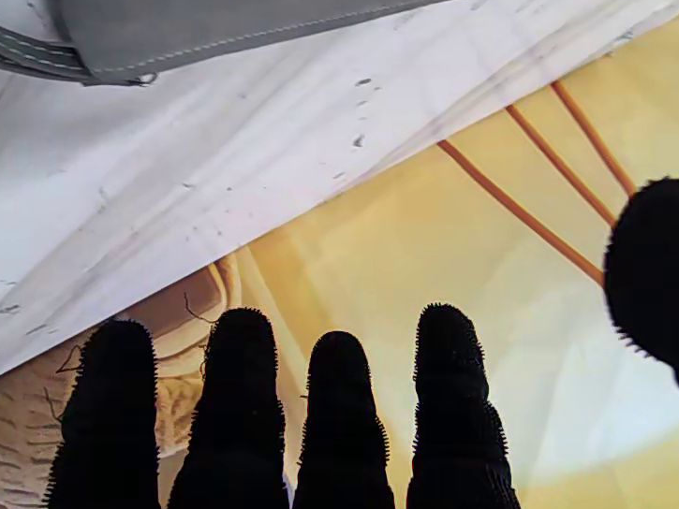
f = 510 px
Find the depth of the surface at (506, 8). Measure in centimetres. 33.6 centimetres
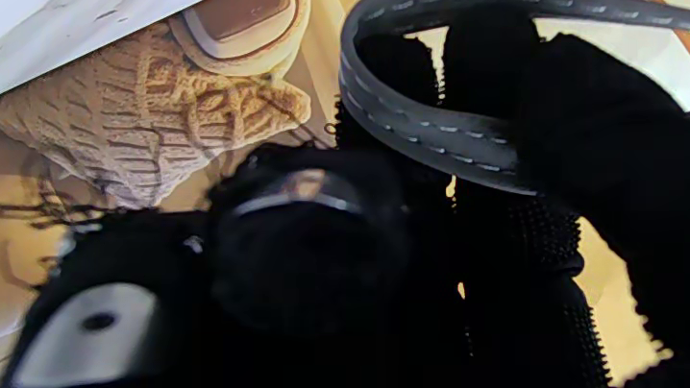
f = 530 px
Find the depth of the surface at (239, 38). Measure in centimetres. 49.7 centimetres
